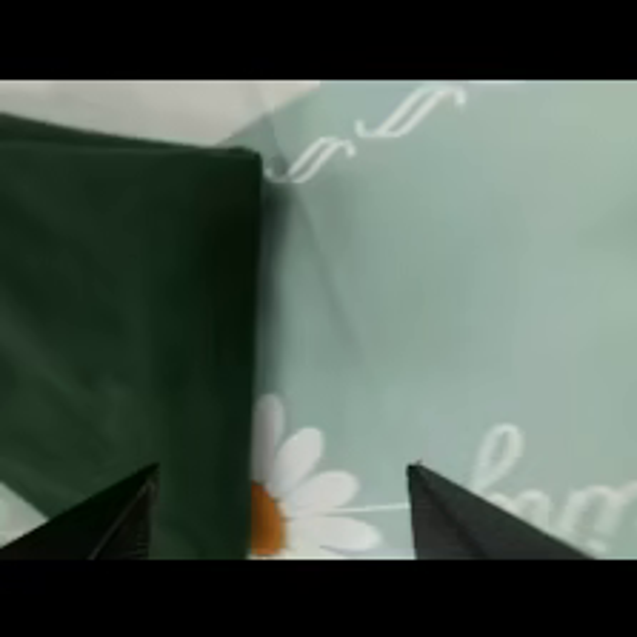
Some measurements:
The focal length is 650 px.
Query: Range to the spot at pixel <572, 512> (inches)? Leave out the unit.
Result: 7.8
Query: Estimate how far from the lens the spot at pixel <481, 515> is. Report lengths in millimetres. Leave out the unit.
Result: 154
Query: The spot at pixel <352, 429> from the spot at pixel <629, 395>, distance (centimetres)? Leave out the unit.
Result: 9.1
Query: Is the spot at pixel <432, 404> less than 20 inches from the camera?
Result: Yes
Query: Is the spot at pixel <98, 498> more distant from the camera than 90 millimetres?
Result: Yes
